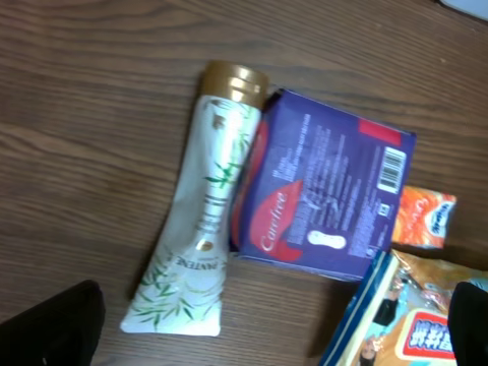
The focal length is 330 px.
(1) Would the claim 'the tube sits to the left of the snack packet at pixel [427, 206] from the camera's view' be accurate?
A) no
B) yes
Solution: B) yes
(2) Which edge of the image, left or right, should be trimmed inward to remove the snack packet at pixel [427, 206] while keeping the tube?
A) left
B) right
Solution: B) right
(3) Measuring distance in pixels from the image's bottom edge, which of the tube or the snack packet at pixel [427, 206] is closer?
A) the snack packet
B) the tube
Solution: B) the tube
